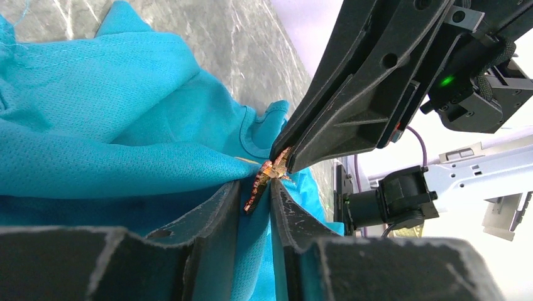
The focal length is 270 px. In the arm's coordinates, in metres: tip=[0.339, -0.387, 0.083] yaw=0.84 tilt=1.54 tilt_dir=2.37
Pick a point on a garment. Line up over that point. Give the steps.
Garment: at (128, 132)
Where the gripper would land: (172, 211)
Gap right in the image: about -0.052 m
Gap up in the image: about 0.026 m
Image right, in the arm's axes = (cos(yaw), sin(yaw)) = (cos(0.84), sin(0.84)) = (0.667, 0.745)
Image up, in the arm's axes = (-sin(yaw), cos(yaw)) = (-0.745, 0.667)
Move = gap right * image right + gap up * image up = -0.052 * (0.667, 0.745) + 0.026 * (-0.745, 0.667) = (-0.054, -0.021) m
Goal = tip + move = (0.339, -0.387) + (-0.054, -0.021) = (0.285, -0.408) m
Distance to move = sqrt((-0.054)^2 + (-0.021)^2) = 0.058 m
Lined up before the move (within 0.02 m)? 0.058 >= 0.02, so no
